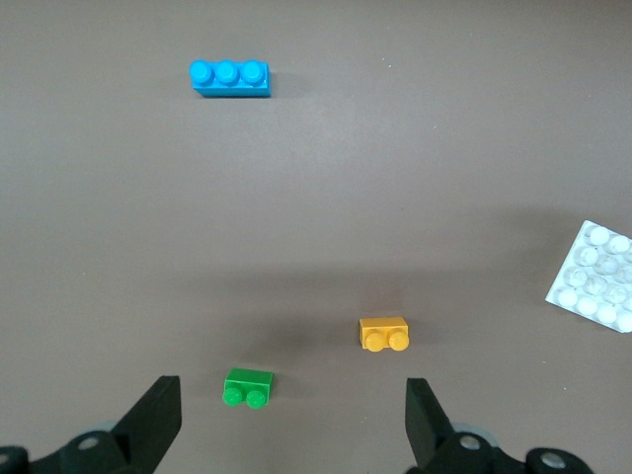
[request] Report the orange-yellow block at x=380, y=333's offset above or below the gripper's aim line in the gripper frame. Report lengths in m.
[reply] The TCP, moving up or down in the gripper frame to center on the orange-yellow block at x=380, y=333, needs to go 0.091 m down.
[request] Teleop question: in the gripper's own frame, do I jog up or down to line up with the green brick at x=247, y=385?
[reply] To aim directly at the green brick at x=247, y=385, the end effector must shift, in its own frame, down.
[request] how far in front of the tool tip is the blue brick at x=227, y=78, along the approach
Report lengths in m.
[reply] The forward distance from the fingertips along the gripper's axis to the blue brick at x=227, y=78 is 0.325 m.
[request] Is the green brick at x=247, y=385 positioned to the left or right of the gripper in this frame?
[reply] With respect to the fingers, the green brick at x=247, y=385 is located on the left.
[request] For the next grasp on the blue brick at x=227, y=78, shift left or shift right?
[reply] The blue brick at x=227, y=78 lies to the gripper's left.
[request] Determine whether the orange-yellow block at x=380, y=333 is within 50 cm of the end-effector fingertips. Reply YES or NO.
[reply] YES
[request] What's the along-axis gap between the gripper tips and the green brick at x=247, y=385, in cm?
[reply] Ignoring sideways offset, the green brick at x=247, y=385 is ahead of the fingertips along the gripper's axis by 35.0 cm.
